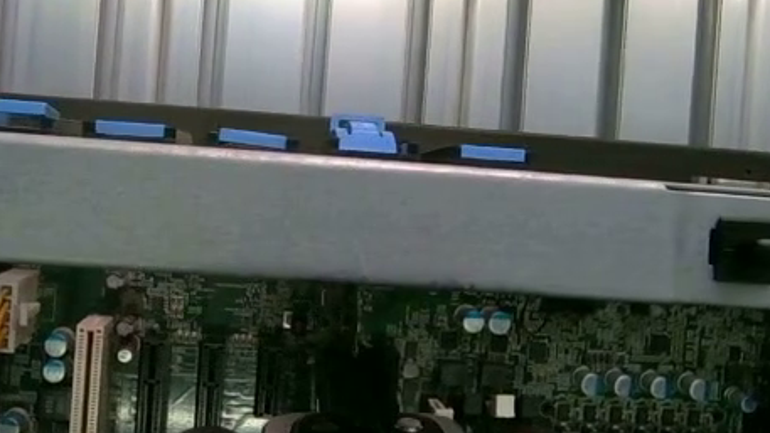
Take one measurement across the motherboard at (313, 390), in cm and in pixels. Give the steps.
Real size: about 28.0 cm
Edge pixels: (0, 390), (769, 390)
Size in pixels = 769 - 0 = 769 px
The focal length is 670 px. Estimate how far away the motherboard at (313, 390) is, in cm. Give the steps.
Depth = focal length * real size / size in pixels = 670 * 28.0 / 769 = 24.4 cm
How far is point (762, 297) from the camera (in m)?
0.093
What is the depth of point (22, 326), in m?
0.218
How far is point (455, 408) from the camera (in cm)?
23.0
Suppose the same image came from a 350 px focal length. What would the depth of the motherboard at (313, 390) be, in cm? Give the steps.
Depth = focal length * real size / size in pixels = 350 * 28.0 / 769 = 12.7 cm
